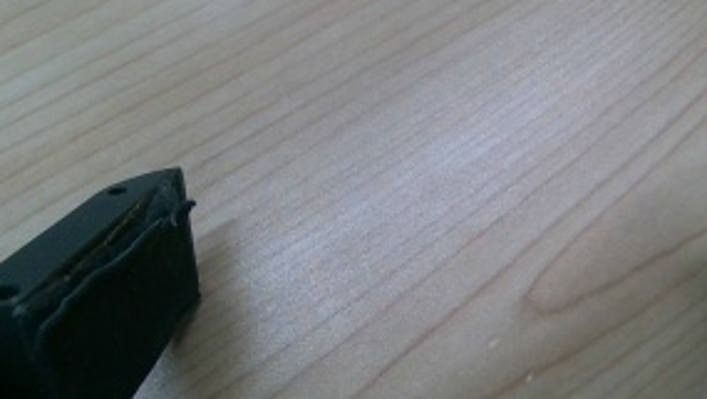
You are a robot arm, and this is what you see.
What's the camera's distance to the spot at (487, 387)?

Somewhere near 8.9 centimetres.

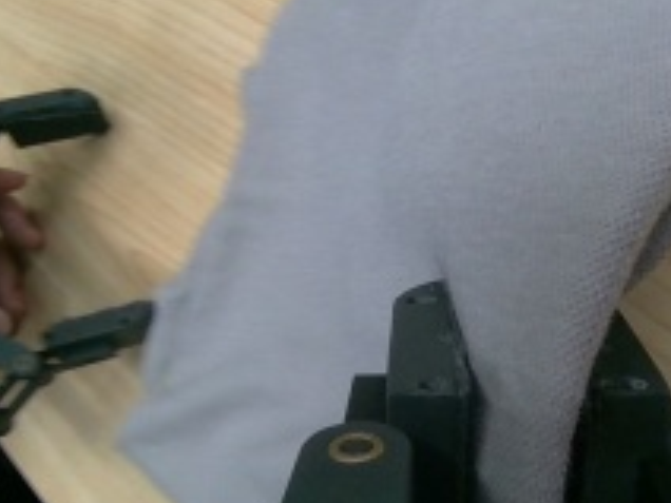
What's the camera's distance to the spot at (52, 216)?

Somewhere near 34.6 centimetres.

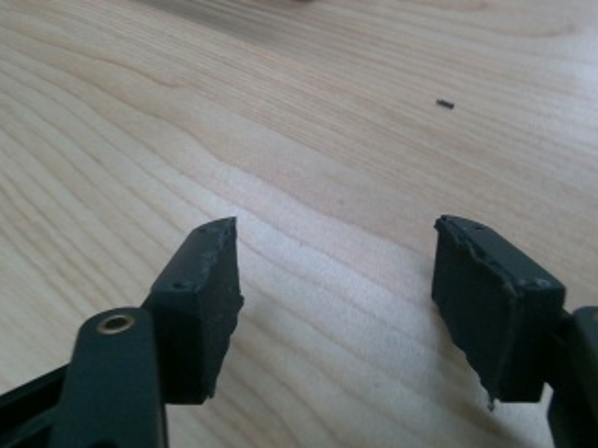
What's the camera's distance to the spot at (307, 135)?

Somewhere near 14.1 centimetres.

